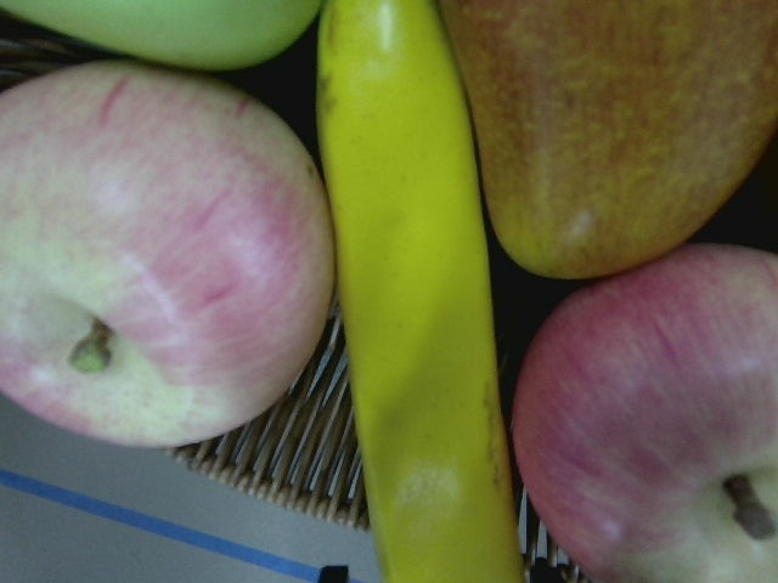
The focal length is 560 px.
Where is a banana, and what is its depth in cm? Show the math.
Pixel: (412, 305)
Edges: (342, 301), (489, 283)
Size in pixels = √((489 - 342)² + (301 - 283)²) = 148 px
Real size ≈ 3.3 cm
Distance from the camera = focal length × real size / size in pixels = 560 × 3.3 / 148 = 12.5 cm
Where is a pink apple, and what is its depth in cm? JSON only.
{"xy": [158, 255], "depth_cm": 9.5}
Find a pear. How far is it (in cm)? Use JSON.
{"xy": [607, 120], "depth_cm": 9.2}
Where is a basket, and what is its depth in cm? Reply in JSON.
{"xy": [293, 474], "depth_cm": 17.0}
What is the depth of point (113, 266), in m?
0.10
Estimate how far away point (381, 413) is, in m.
0.13
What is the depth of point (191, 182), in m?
0.10
